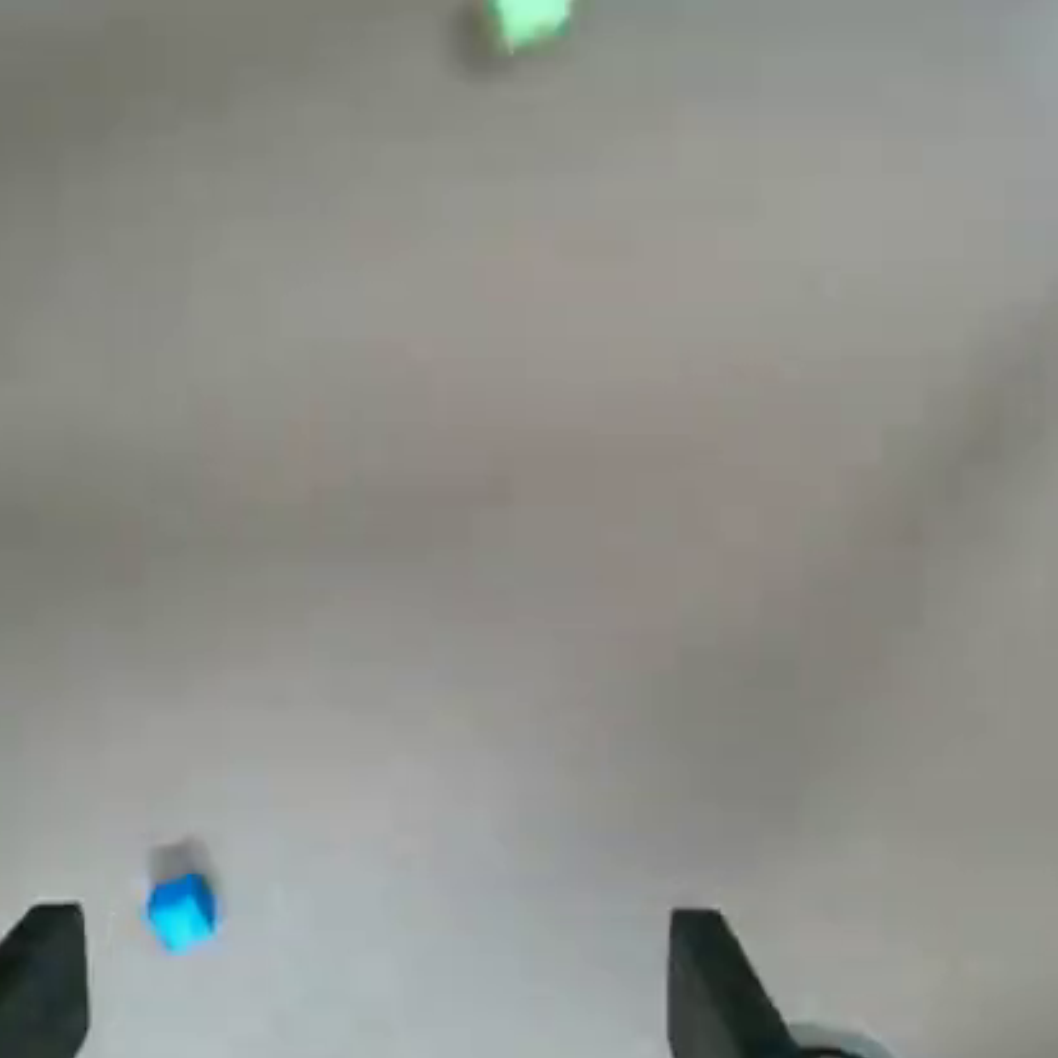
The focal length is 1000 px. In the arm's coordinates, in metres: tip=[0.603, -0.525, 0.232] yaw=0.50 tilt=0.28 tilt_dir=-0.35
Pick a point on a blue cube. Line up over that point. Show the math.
Blue cube: pixel (180, 911)
Going straight down, the gripper lands at: (308, 535)
Offset right in the picture ≈ -0.059 m
Offset up in the picture ≈ -0.141 m
Picture right, in the arm's axes = (cos(yaw), sin(yaw)) = (cos(0.50), sin(0.50)) = (0.878, 0.479)
Picture up, in the arm's axes = (-sin(yaw), cos(yaw)) = (-0.479, 0.878)
Move = offset right * picture right + offset up * picture up = -0.059 * (0.878, 0.479) + (-0.141) * (-0.479, 0.878) = (0.016, -0.152) m
Target = tip + move = (0.603, -0.525) + (0.016, -0.152) = (0.619, -0.677) m
Length of the move = sqrt(0.016^2 + (-0.152)^2) = 0.153 m
Lined up already (within 0.02 m)? 0.153 >= 0.02, so no
